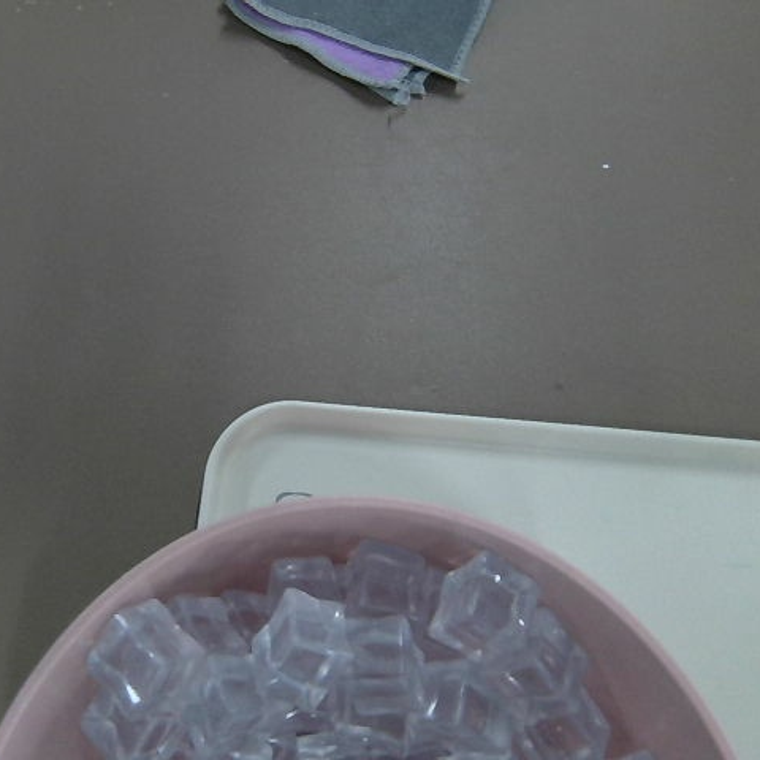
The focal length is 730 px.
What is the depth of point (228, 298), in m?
0.341
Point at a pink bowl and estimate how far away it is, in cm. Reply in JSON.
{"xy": [654, 711], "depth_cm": 20.3}
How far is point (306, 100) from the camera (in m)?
0.380
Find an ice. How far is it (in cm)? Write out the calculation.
Location: (490, 600)
Endpoints: (465, 652), (503, 560)
Apparent size = sqrt((503 - 465)^2 + (652 - 560)^2) = 100 px
Actual size: about 3.0 cm
Distance = focal length * actual size / apparent size = 730 * 3.0 / 100 = 21.9 cm
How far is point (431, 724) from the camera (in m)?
0.214
